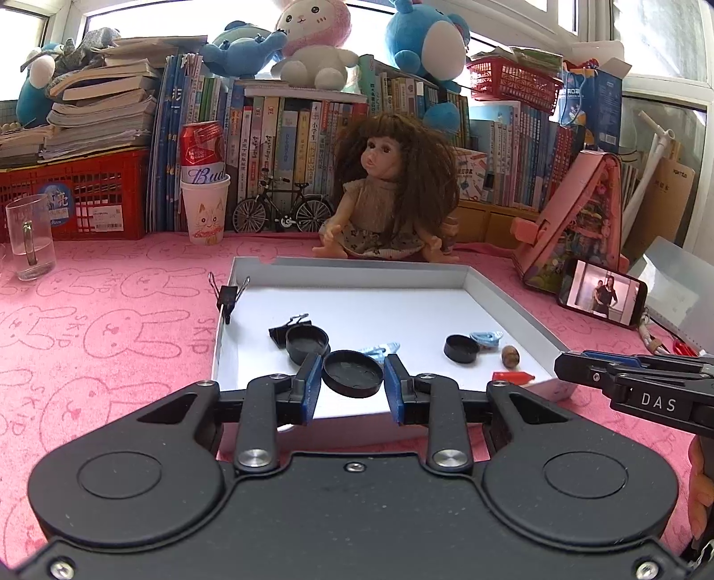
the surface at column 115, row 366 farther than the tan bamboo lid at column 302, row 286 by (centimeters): not visible
the surface at column 590, row 272 observed depth (centimeters): 42
pixel of the white tray: column 401, row 312
sensor-to-surface at column 550, row 168 distance (centimeters): 65
black round lid position in the image: column 352, row 374
